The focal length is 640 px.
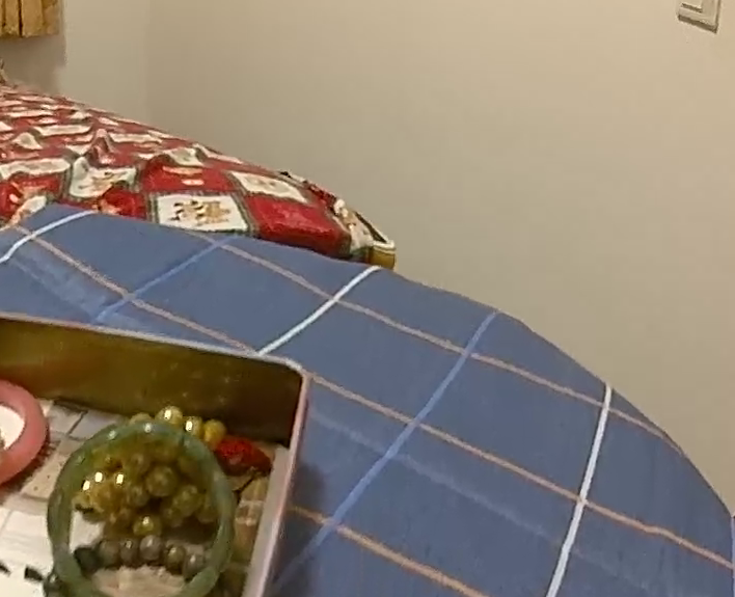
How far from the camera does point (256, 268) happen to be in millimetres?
430

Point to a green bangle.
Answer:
(140, 526)

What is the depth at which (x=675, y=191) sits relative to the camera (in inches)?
46.78

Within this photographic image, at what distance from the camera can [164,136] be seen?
3.053 ft

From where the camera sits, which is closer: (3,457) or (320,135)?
(3,457)

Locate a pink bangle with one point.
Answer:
(5, 423)

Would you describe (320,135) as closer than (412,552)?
No

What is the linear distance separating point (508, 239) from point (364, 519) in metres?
1.328

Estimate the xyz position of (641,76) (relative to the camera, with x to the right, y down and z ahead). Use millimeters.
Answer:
(590, -483, 1189)

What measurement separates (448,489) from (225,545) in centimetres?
12.3

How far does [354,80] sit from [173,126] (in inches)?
39.33

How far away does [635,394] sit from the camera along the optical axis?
1322 millimetres

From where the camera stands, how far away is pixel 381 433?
0.303 meters

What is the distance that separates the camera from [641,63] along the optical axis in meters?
1.180

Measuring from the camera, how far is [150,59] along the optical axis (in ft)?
8.014

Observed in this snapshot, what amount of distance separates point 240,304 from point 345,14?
1.554m

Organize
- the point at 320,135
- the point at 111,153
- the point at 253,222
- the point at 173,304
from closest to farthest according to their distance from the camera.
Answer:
1. the point at 173,304
2. the point at 253,222
3. the point at 111,153
4. the point at 320,135

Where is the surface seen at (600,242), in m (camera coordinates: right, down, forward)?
(0.515, -0.145, 1.334)

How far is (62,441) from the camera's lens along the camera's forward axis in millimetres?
244
